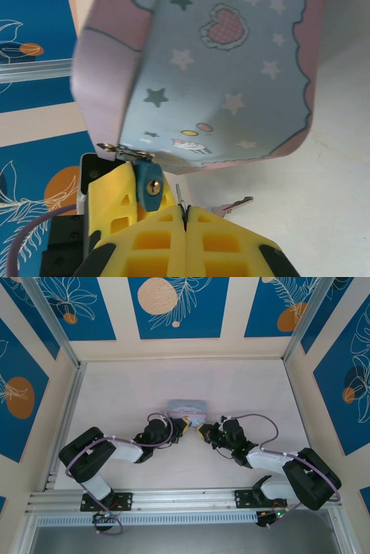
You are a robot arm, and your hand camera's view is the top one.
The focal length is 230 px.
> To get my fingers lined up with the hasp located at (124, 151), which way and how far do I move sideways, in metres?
Looks like 0.036 m to the left.
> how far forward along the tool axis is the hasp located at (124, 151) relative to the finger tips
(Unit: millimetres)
Roughly 44 mm.
